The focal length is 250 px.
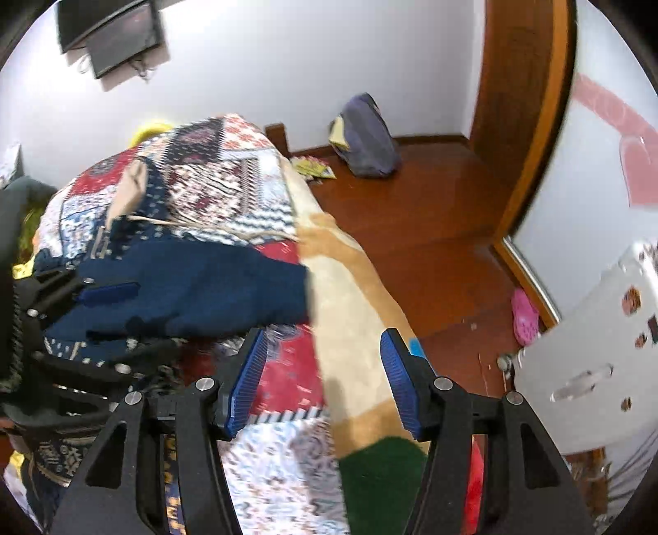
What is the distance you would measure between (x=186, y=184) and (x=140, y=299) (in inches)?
13.09

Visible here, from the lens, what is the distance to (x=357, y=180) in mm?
1280

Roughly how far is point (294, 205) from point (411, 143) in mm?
1544

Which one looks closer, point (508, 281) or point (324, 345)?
point (324, 345)

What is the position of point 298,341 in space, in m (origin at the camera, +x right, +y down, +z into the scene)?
(-0.020, 0.062, 0.223)

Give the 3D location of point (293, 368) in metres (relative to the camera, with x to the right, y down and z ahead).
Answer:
(-0.023, 0.081, 0.205)

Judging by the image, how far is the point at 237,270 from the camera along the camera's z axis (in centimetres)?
25.3

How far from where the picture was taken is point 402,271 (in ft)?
3.016

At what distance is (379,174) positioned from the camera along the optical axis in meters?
1.248

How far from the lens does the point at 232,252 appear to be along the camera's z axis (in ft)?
0.883

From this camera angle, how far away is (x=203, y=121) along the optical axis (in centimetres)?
60.1

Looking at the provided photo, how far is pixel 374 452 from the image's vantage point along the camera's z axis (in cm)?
16.1

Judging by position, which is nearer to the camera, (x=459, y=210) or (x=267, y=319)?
(x=267, y=319)

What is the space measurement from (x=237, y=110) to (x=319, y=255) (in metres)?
1.253

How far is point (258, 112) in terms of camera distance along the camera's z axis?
115.9cm

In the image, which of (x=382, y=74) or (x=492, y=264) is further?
(x=382, y=74)

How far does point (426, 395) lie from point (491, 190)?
1.603m
